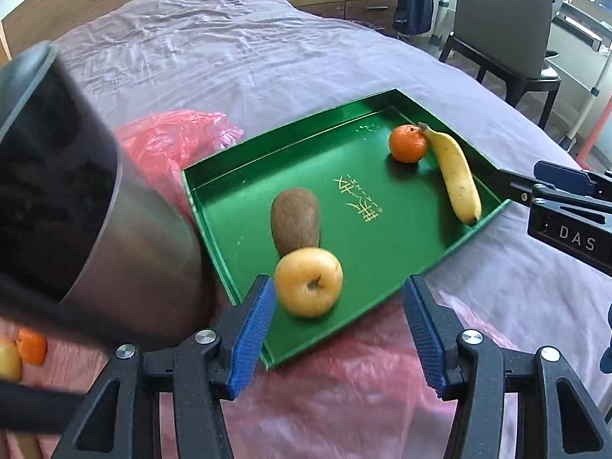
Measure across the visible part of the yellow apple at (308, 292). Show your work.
Real size ≈ 5.0 cm
Opposite edges: (308, 247), (308, 317)
Size in the image = 317 − 247 = 70 px
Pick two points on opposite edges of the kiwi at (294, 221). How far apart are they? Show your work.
Real size ≈ 4.2 cm
Opposite edges: (270, 224), (319, 219)
Size in the image = √((319 − 270)² + (224 − 219)²) = 49 px
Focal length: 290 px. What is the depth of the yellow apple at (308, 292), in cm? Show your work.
Distance from the camera = focal length × real size / size in the image = 290 × 5.0 / 70 = 20.7 cm
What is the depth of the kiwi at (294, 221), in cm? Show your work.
Distance from the camera = focal length × real size / size in the image = 290 × 4.2 / 49 = 24.9 cm
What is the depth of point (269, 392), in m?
0.178
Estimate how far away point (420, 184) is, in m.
0.303
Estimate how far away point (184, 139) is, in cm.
28.2
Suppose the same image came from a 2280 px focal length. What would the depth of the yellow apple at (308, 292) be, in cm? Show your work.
Distance from the camera = focal length × real size / size in the image = 2280 × 5.0 / 70 = 162.9 cm
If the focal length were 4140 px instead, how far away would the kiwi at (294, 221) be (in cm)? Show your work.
Distance from the camera = focal length × real size / size in the image = 4140 × 4.2 / 49 = 354.9 cm
